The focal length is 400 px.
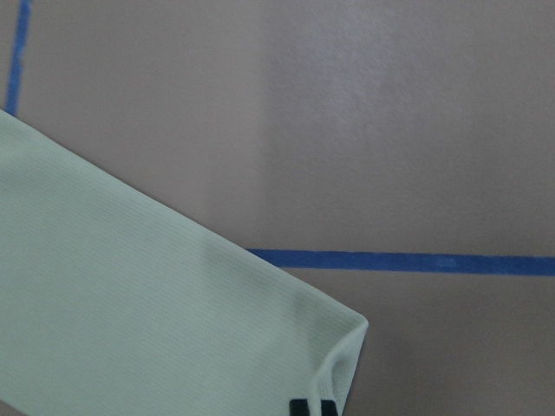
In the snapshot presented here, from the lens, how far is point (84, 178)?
0.271 metres

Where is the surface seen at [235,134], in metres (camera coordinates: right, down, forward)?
(-0.027, -0.045, 0.253)

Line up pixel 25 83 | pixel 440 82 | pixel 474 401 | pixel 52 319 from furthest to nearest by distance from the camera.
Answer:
pixel 25 83 > pixel 52 319 > pixel 440 82 > pixel 474 401

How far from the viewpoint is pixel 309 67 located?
249mm

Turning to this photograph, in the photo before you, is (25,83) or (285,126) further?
(25,83)

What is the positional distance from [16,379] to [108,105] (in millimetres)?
188

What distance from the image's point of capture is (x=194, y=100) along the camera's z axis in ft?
0.856

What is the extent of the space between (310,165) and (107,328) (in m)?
0.163

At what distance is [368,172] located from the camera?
0.777ft

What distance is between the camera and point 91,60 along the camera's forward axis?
0.278 metres

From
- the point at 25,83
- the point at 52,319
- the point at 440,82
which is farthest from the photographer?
the point at 25,83

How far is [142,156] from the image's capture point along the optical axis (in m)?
0.262

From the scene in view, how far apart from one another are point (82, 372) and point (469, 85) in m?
0.292

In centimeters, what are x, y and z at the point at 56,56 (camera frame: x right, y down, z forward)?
(-15.7, -10.6, 28.3)

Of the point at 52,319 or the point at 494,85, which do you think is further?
the point at 52,319

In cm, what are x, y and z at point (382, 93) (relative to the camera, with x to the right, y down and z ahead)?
(6.2, -6.8, 24.0)

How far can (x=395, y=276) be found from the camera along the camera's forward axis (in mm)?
228

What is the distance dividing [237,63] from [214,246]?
4.65 inches

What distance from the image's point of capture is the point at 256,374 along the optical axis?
0.232m

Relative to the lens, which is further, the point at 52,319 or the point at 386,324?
the point at 52,319

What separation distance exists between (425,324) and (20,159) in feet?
0.931

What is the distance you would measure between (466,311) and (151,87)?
0.237 metres

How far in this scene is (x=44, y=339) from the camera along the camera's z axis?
0.258 m
